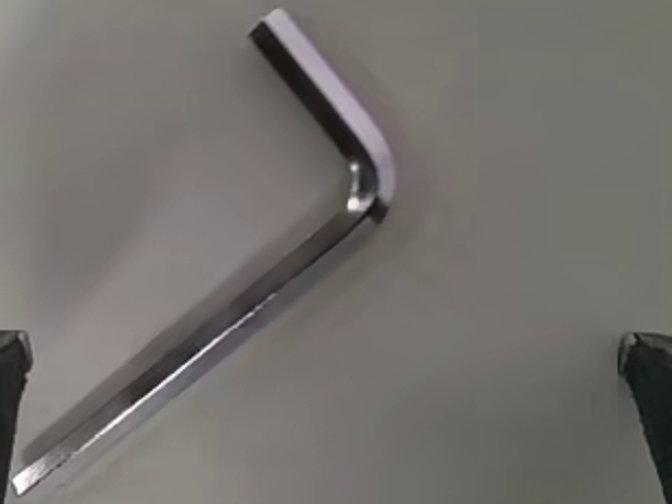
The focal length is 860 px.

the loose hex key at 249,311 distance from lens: 115 millimeters
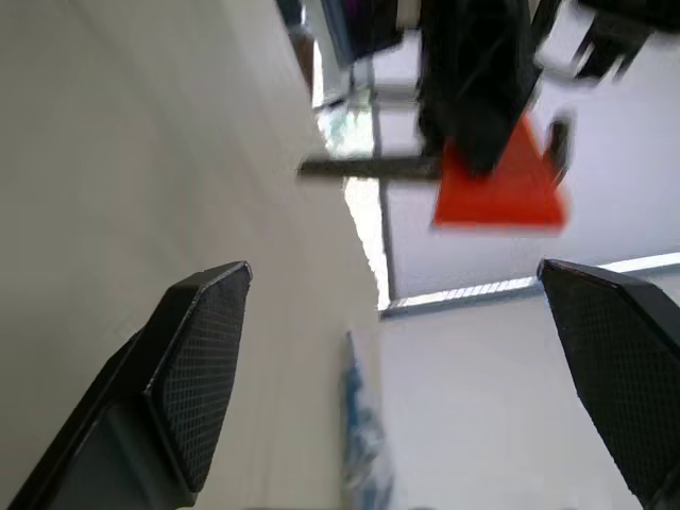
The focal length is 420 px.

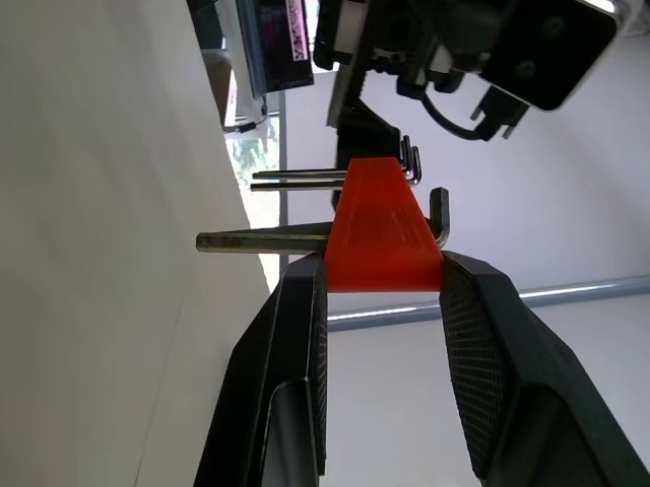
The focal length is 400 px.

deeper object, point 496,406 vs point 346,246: point 346,246
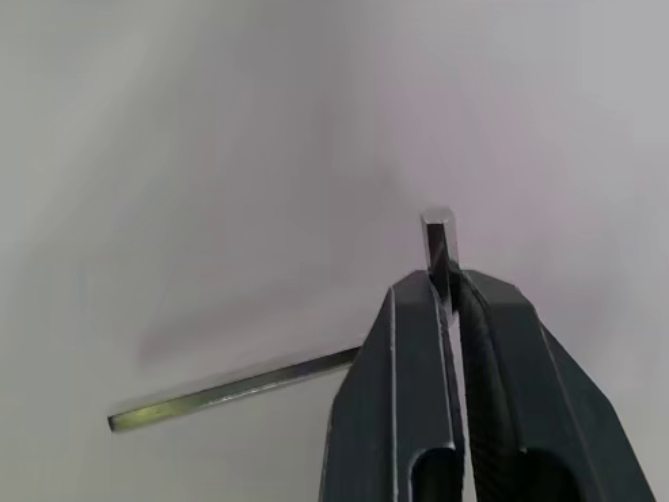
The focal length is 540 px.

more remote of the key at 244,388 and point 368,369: the key at 244,388
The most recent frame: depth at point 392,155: 126 millimeters
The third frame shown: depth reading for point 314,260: 93 millimeters
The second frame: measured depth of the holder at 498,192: 124 millimeters
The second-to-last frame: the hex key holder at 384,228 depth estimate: 106 millimeters
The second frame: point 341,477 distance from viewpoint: 412 millimeters
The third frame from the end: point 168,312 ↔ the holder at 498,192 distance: 98 millimeters
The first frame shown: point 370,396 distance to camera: 116 millimeters
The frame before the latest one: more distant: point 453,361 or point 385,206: point 385,206
